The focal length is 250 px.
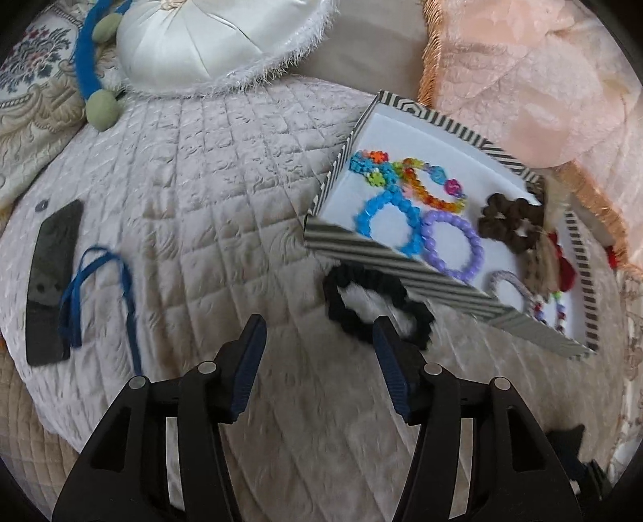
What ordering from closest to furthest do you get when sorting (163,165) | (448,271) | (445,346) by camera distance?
(445,346)
(448,271)
(163,165)

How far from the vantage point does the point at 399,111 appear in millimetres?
256

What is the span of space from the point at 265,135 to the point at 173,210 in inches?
4.85

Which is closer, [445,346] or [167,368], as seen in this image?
[167,368]

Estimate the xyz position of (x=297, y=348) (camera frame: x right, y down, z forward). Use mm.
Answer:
(-12, 50, 138)

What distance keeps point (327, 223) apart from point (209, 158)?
14.8cm

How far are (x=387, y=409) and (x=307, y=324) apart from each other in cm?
7.2

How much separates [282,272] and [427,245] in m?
0.107

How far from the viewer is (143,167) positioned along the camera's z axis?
18.9 cm

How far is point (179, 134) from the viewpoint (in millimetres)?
218

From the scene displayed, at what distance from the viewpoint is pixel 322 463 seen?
104 millimetres

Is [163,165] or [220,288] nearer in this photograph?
[220,288]

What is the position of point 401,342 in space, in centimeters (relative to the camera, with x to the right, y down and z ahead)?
(3.3, 3.2, 9.1)

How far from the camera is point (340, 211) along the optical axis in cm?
18.4

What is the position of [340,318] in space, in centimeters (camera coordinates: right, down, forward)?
(1.4, 3.3, 14.5)

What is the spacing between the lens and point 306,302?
154 millimetres

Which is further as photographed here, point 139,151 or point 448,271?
point 139,151

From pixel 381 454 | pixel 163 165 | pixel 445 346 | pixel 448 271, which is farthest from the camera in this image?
pixel 163 165

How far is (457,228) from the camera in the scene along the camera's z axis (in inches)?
7.67

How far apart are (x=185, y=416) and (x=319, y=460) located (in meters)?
0.093

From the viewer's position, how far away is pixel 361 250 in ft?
0.474

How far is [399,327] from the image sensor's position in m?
0.151

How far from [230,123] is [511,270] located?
32.9 cm
